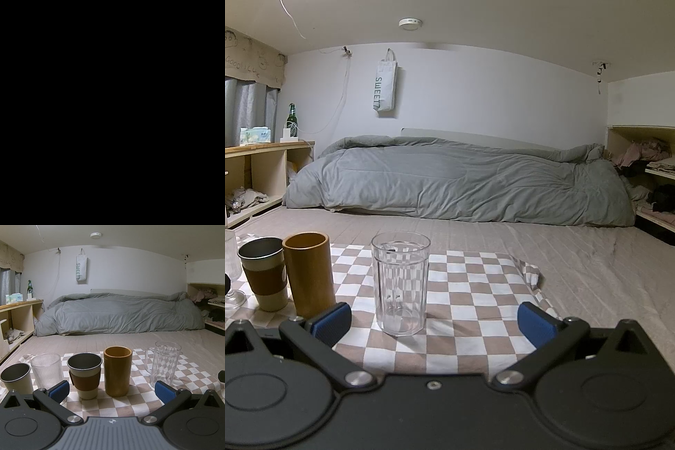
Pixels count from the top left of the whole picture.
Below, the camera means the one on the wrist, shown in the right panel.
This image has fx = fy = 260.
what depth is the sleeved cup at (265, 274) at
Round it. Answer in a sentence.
I'd say 30 centimetres.
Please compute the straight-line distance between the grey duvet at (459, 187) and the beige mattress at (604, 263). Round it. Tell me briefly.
About 71 centimetres.
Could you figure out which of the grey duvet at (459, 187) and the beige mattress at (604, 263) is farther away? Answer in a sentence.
That would be the grey duvet.
